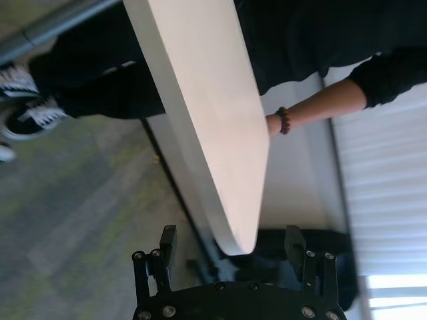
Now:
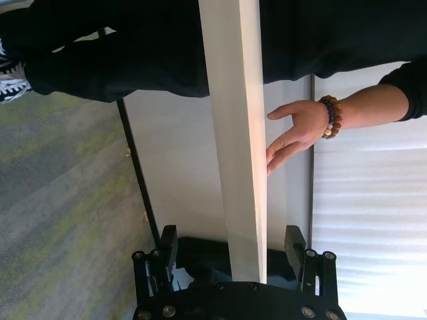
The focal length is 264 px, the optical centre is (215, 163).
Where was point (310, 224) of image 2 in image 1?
[344, 198]
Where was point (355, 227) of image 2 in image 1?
[393, 193]
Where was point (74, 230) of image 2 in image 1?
[120, 234]
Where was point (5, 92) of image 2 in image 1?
[43, 121]
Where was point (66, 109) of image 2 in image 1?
[95, 128]
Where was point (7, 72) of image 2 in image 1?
[41, 104]
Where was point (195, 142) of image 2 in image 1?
hidden
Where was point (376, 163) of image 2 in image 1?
[402, 123]
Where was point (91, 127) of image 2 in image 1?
[119, 141]
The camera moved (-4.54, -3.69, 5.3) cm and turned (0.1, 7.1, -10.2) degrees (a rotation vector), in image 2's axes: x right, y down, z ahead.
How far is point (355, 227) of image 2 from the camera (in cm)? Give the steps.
In image 1: (393, 193)
Lens distortion: small
Corrected for the turn = (393, 193) rotated by (-0.1, -7.1, 10.2) degrees = (342, 218)
Shift in x = 342 - 355 = -13 px
Pixels from centre = 342 - 215 = 127 px
Depth = (focal length × move right - pixels from centre × move ahead) / shift = (264 × (-4.54) - 127 × 5.3) / (-13) = (-1198.56 - 673.1) / (-13) = -1871.66 / (-13) = 144.0 cm
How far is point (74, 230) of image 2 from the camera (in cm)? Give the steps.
In image 1: (120, 234)
Lens distortion: small
Corrected for the turn = (120, 234) rotated by (-0.1, -7.1, 10.2) degrees = (69, 217)
Shift in y = 217 - 230 = -13 px
Pixels from centre = 217 - 163 = 54 px
Depth = (focal length × move down - pixels from centre × move ahead) / shift = (264 × (-3.69) - 54 × 5.3) / (-13) = (-974.16 - 286.2) / (-13) = -1260.36 / (-13) = 97.0 cm
